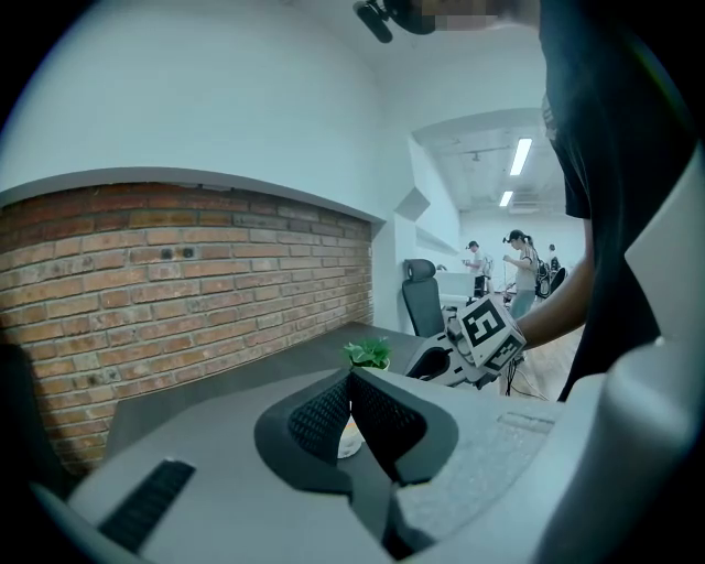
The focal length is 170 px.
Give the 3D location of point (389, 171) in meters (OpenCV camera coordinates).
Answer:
(0.253, -0.760, 0.989)

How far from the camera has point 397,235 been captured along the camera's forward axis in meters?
1.10

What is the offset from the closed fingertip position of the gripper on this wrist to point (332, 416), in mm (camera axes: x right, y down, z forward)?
(-19, 24, -29)

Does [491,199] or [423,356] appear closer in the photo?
[423,356]

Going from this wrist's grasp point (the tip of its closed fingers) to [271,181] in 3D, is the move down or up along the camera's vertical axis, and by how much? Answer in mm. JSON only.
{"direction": "up", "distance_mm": 401}

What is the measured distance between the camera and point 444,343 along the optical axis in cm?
24.9

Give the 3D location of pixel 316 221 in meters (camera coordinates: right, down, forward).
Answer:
(-0.180, -0.312, 0.808)

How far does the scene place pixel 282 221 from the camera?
2.197ft

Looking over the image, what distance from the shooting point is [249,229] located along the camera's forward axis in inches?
22.21

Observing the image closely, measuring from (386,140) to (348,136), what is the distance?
397 millimetres

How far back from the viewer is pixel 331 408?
3.21 inches

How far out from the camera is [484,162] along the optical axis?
2226 millimetres

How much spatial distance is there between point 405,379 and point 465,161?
3819mm

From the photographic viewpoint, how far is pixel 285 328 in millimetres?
706

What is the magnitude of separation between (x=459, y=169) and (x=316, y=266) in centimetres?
365.0

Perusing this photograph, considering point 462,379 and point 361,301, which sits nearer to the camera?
point 462,379

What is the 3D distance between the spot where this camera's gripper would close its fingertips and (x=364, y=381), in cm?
1.8

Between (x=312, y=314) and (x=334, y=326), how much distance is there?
0.18 meters

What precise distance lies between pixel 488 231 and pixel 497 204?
2.833 feet

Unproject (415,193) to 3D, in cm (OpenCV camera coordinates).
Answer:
(42.7, -60.2, 99.4)

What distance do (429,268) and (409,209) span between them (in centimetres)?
46.0

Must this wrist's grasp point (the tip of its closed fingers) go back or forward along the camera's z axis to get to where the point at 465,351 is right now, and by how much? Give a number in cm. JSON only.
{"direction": "forward", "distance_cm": 9.3}

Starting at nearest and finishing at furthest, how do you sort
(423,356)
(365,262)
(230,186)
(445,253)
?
(423,356) < (230,186) < (365,262) < (445,253)

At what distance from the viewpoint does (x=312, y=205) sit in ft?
2.56

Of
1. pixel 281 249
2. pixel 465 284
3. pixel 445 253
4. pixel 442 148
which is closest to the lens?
pixel 281 249

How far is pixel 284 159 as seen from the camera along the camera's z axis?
503mm
